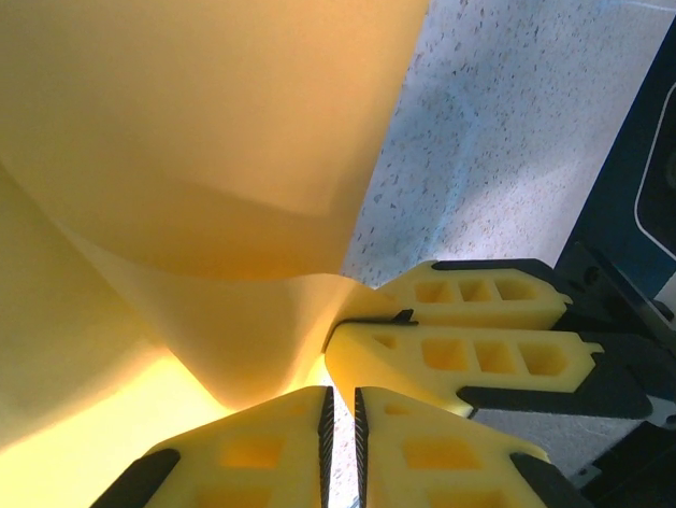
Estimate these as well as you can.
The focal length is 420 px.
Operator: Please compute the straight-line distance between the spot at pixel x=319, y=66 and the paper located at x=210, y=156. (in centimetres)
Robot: The 3D distance between the spot at pixel x=319, y=66 and the paper located at x=210, y=156 comes to 3.3cm.
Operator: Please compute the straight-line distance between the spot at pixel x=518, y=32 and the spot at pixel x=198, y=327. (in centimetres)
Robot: The 3D distance between the spot at pixel x=518, y=32 and the spot at pixel x=198, y=327 comes to 16.1cm.
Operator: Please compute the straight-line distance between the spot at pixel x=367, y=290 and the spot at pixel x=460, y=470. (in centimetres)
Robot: The 3D distance between the spot at pixel x=367, y=290 and the spot at pixel x=460, y=470 comes to 5.9cm.
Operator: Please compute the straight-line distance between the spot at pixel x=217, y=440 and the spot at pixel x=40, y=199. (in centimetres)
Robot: The 3D distance between the spot at pixel x=217, y=440 and the spot at pixel x=40, y=199 comes to 4.6cm.
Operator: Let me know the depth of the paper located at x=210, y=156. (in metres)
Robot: The camera sees the paper located at x=210, y=156 at a depth of 0.081m.
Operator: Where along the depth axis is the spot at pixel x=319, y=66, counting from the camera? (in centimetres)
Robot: The camera sees the spot at pixel x=319, y=66 at a depth of 9.2cm.
